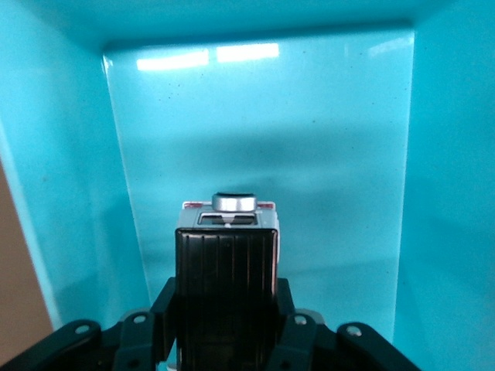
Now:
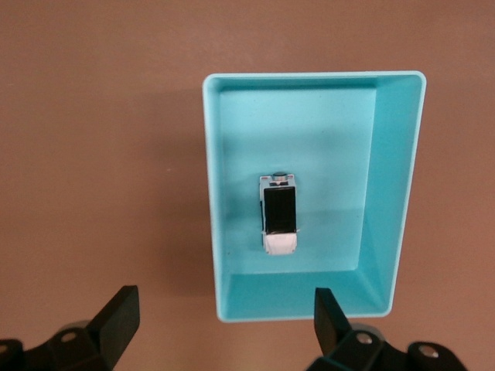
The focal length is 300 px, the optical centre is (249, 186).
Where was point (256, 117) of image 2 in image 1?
[181, 100]
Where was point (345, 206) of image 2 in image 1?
[365, 257]
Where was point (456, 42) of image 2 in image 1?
out of view
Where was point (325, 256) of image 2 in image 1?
hidden
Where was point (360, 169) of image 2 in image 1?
[389, 188]
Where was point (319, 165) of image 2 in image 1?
[313, 185]
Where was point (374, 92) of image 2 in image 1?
[411, 35]
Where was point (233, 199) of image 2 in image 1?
[158, 258]
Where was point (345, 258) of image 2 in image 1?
hidden
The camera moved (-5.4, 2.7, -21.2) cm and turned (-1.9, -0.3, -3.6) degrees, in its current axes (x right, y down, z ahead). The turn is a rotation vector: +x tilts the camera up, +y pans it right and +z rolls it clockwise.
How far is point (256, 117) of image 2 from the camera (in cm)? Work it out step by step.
In image 1: (181, 100)
Lens distortion: small
With the camera's turn undone = (181, 100) rotated by (1.9, 0.3, 3.6) degrees = (188, 85)
Parallax in x = 188 - 256 = -68 px
Pixels from centre = 188 - 249 = -61 px
Depth = (focal length * move right - pixels from centre * move ahead) / parallax = (300 * (-5.4) - (-61) * (-21.2)) / (-68) = (-1620 - 1293.2) / (-68) = -2913.2 / (-68) = 42.8 cm
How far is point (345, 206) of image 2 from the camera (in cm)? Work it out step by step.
In image 1: (365, 257)
Lens distortion: small
With the camera's turn undone = (365, 257) rotated by (1.9, 0.3, 3.6) degrees = (362, 254)
Parallax in y = 254 - 206 = 48 px
Pixels from centre = 254 - 186 = 68 px
Depth = (focal length * move down - pixels from centre * move ahead) / parallax = (300 * 2.7 - 68 * (-21.2)) / 48 = (810 - (-1441.6)) / 48 = 2251.6 / 48 = 46.9 cm
